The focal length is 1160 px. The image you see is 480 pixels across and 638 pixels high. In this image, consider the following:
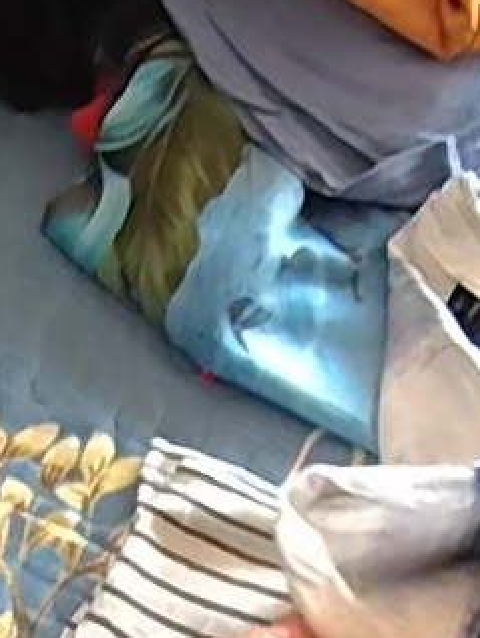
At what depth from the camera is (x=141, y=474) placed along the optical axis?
1.663ft

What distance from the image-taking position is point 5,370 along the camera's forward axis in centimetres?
55.1

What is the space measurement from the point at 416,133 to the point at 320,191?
5.6cm

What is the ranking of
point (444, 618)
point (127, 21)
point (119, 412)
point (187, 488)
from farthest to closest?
point (127, 21) → point (119, 412) → point (187, 488) → point (444, 618)

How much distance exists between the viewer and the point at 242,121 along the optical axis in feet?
1.859

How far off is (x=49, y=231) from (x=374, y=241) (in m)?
0.165

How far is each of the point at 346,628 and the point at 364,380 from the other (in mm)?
159

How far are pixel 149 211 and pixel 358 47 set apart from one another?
13.1 centimetres

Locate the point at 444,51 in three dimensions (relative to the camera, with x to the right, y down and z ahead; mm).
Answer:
(100, -131, 561)

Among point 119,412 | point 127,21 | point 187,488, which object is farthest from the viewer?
point 127,21

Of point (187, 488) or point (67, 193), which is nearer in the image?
point (187, 488)

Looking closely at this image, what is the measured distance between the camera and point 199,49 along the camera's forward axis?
0.567 metres

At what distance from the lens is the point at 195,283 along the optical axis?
0.534 metres

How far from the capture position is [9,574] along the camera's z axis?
492 mm

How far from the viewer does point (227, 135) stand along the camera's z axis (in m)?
0.566

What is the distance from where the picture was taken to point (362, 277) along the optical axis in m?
0.554

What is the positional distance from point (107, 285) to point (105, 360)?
0.040 metres

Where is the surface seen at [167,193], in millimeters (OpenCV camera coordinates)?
(-34, -60, 559)

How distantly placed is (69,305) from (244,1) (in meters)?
0.171

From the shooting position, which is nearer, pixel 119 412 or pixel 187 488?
pixel 187 488

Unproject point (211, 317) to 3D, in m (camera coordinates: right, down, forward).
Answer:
(-0.012, -0.001, 0.527)

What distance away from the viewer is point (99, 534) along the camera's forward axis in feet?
1.635
